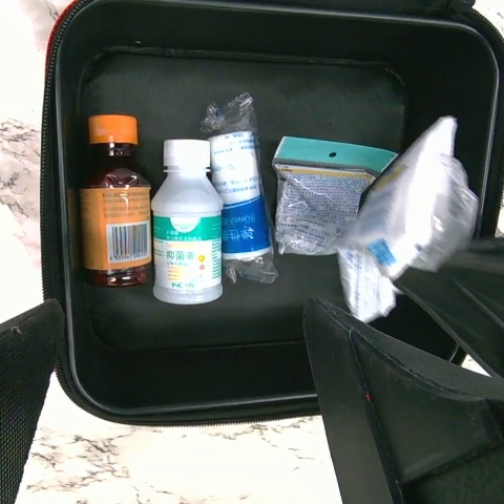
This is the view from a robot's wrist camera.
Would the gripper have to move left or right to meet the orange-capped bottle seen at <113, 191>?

left

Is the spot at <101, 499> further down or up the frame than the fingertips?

down

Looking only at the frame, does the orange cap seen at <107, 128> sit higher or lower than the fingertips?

higher

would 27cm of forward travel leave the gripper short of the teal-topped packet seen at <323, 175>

no

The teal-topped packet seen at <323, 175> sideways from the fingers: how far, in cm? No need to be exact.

right 9cm

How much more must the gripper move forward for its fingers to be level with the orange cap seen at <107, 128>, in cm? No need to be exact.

13cm

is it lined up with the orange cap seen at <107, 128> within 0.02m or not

no

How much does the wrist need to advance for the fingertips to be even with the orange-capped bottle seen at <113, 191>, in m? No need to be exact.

0.10m

